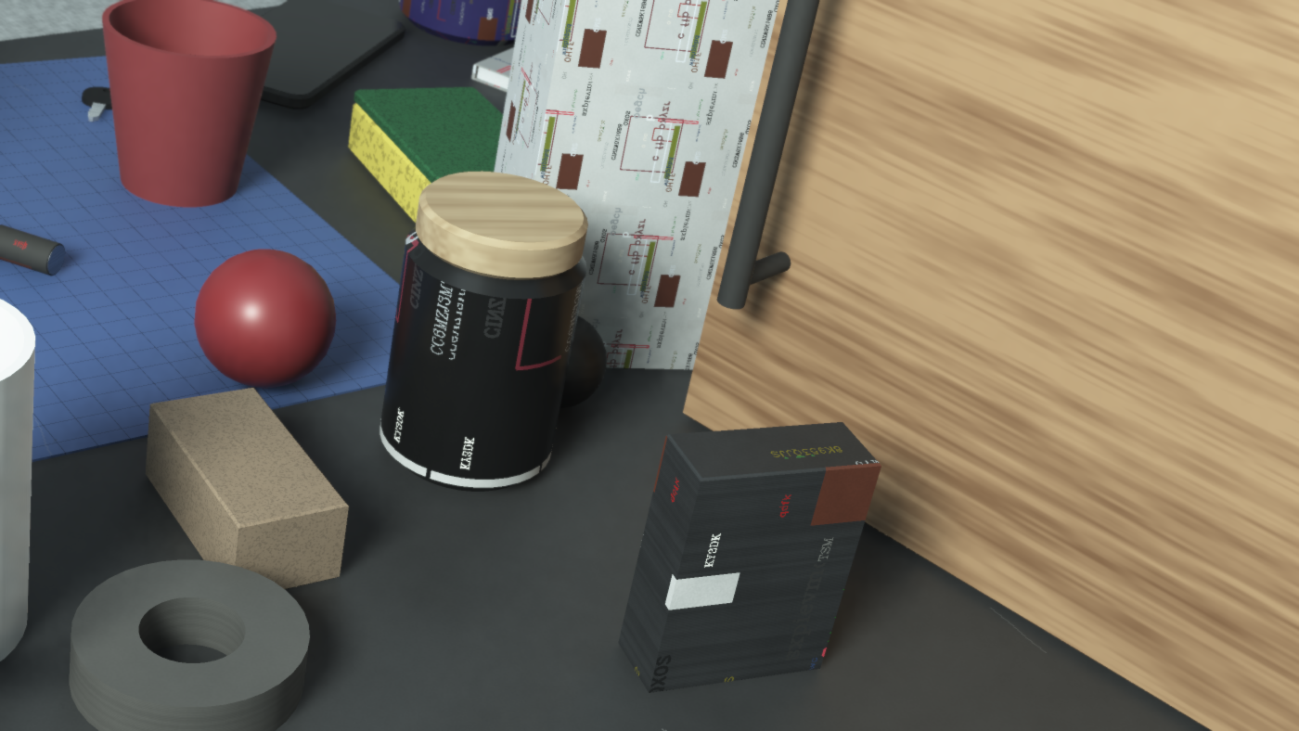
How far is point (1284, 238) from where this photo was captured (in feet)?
1.86

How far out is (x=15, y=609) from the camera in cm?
54.8

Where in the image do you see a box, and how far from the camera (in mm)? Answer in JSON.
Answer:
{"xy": [746, 553], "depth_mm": 578}

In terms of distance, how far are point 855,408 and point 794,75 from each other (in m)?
0.14

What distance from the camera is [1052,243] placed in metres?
0.62

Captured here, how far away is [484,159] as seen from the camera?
0.87 meters

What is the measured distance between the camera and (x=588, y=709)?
0.58 meters

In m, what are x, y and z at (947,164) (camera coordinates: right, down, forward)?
(0.106, -0.072, 0.639)

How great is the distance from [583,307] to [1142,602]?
0.26 m

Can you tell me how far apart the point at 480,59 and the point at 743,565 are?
22.50 inches

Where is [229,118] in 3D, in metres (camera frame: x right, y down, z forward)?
(-0.191, -0.113, 0.815)

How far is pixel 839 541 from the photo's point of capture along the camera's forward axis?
59.3 centimetres

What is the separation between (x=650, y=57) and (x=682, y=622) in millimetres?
240

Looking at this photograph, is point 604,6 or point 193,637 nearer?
point 193,637

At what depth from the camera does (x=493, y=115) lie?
3.012 feet

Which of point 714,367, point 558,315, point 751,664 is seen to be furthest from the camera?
point 714,367

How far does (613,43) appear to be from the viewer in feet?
2.30

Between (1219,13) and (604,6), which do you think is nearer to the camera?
(1219,13)

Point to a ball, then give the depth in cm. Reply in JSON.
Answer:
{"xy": [264, 318], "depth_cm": 67.8}
